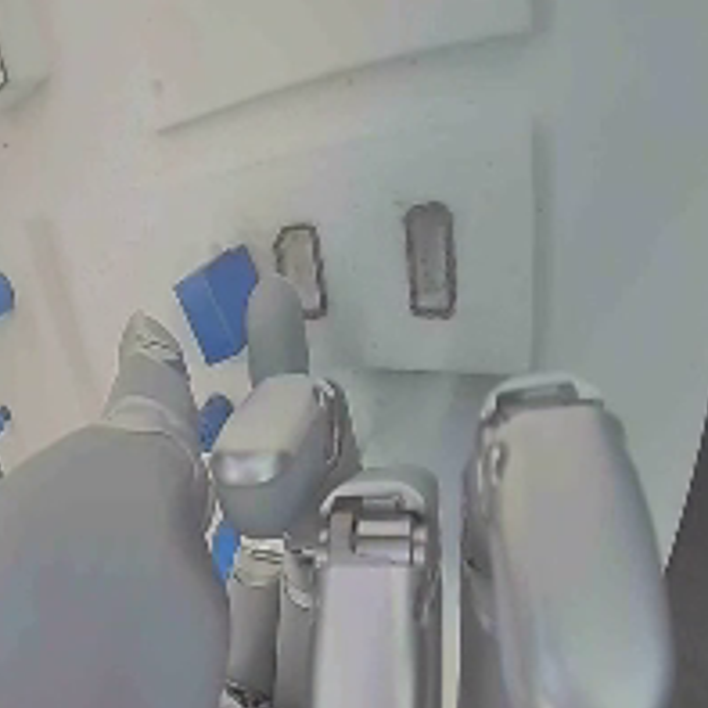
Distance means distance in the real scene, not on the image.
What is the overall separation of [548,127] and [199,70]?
9.1cm

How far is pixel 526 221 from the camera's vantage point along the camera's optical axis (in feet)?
0.38

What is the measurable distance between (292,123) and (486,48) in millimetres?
53

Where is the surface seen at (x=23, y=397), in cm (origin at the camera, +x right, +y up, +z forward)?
(-16.6, -1.5, 20.7)

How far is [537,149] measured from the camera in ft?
0.38

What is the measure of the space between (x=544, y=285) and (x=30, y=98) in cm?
18.5

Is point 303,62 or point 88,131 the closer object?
point 303,62

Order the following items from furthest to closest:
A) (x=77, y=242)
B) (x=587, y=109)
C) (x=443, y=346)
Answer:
1. (x=77, y=242)
2. (x=443, y=346)
3. (x=587, y=109)

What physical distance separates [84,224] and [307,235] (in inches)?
3.81

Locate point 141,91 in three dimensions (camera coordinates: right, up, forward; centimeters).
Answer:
(-6.1, 6.7, 13.4)

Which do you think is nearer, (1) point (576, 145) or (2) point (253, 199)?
(1) point (576, 145)

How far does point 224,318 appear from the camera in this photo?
0.13m

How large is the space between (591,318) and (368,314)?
0.06 meters

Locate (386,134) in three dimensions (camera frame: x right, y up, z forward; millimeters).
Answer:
(10, 44, 123)

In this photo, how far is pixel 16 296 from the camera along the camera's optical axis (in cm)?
18.1

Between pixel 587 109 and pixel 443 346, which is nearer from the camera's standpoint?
pixel 587 109

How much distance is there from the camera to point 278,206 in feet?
0.45

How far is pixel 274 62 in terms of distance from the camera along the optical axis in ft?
0.39

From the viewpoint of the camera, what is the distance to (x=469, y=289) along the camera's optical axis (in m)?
0.13

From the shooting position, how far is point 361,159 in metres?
0.12

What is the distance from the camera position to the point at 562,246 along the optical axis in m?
0.12

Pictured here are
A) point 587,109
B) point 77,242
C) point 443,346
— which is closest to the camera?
point 587,109

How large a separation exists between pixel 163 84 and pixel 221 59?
0.02 m
